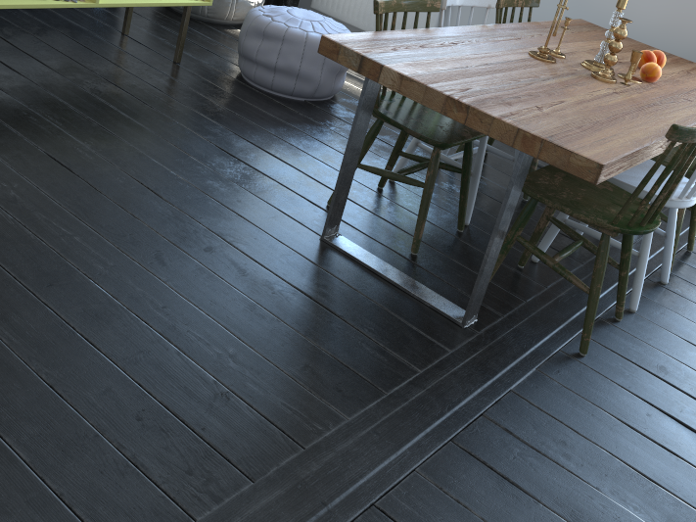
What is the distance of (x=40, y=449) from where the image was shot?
1936mm

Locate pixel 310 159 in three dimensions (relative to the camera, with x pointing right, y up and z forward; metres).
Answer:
(-0.16, 0.44, 3.69)

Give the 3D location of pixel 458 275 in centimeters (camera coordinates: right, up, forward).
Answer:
(39, -5, 311)

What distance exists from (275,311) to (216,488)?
730 mm

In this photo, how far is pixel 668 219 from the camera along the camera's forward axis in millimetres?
3383

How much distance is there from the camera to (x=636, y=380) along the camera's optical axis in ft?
9.20

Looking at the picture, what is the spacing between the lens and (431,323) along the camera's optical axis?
2.78 meters

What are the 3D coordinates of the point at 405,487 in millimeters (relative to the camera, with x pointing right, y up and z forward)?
(136, -519, 2124)

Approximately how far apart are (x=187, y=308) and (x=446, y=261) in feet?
3.49

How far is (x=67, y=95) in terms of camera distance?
3621 mm

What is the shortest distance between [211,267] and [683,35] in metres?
2.94

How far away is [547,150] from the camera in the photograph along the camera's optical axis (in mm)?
2370

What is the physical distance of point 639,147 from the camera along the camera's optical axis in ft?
8.27

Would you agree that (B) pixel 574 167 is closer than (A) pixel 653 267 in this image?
Yes

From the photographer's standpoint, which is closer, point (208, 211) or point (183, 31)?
point (208, 211)

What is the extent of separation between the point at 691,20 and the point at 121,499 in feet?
12.2

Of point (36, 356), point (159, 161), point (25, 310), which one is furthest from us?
point (159, 161)

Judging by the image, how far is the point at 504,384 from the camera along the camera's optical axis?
259 centimetres

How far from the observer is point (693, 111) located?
3143mm

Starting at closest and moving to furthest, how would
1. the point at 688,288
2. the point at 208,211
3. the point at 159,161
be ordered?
the point at 208,211 → the point at 159,161 → the point at 688,288

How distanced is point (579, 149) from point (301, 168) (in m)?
1.48

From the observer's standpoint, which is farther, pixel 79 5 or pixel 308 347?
pixel 79 5

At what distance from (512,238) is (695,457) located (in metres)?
0.84
